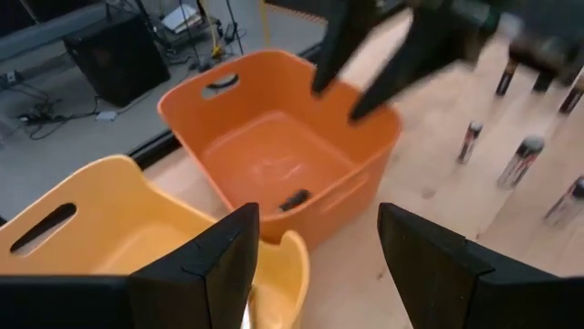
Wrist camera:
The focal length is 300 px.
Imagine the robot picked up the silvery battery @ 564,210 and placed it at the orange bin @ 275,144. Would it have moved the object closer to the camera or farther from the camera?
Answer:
farther
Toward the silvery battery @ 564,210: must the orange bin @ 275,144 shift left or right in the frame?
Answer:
right
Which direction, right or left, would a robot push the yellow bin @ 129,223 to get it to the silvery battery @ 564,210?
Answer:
right
